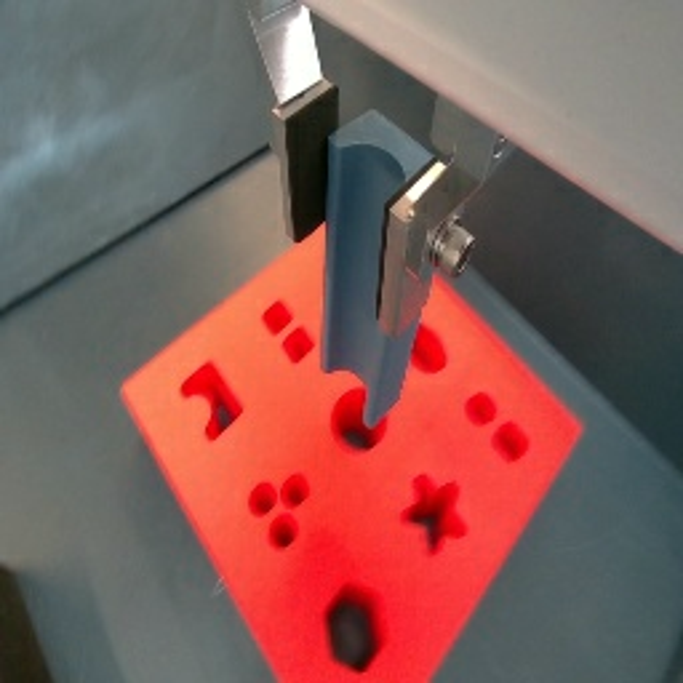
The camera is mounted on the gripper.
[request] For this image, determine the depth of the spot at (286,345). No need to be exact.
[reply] approximately 31 cm
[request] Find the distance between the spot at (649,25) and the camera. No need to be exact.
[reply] approximately 5 cm
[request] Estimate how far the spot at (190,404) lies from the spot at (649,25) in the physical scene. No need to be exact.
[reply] approximately 27 cm
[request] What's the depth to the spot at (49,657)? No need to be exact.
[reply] approximately 26 cm
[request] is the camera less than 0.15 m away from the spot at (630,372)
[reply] no
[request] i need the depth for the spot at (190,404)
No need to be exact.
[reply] approximately 28 cm
